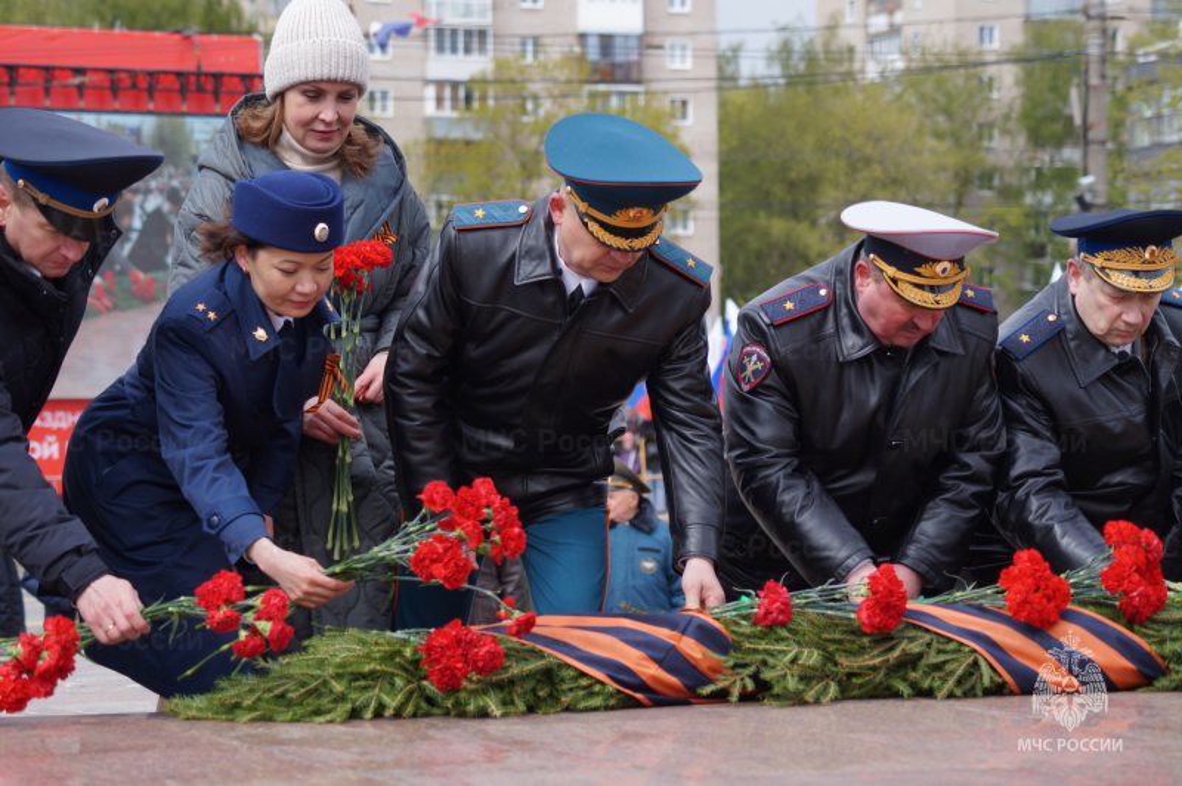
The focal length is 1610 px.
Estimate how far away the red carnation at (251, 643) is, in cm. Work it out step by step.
Edge pixels: (230, 646), (267, 646)
Actual size ≈ 8.8 cm
Size in pixels = 267 − 230 = 37 px
Depth = focal length × actual size ÷ size in pixels = 1610 × 8.8 ÷ 37 = 382.9 cm
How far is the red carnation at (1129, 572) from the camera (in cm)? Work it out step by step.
Edge pixels: (1127, 521), (1137, 623)
Actual size ≈ 29.4 cm
Size in pixels = √((1137 − 1127)² + (623 − 521)²) = 102 px
Depth = focal length × actual size ÷ size in pixels = 1610 × 29.4 ÷ 102 = 464.1 cm
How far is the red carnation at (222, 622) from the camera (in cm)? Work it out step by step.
Edge pixels: (204, 620), (240, 620)
Actual size ≈ 8.5 cm
Size in pixels = 240 − 204 = 36 px
Depth = focal length × actual size ÷ size in pixels = 1610 × 8.5 ÷ 36 = 380.1 cm
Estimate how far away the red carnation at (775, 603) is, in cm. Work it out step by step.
Edge pixels: (773, 580), (773, 626)
Actual size ≈ 12.6 cm
Size in pixels = 626 − 580 = 46 px
Depth = focal length × actual size ÷ size in pixels = 1610 × 12.6 ÷ 46 = 441.0 cm
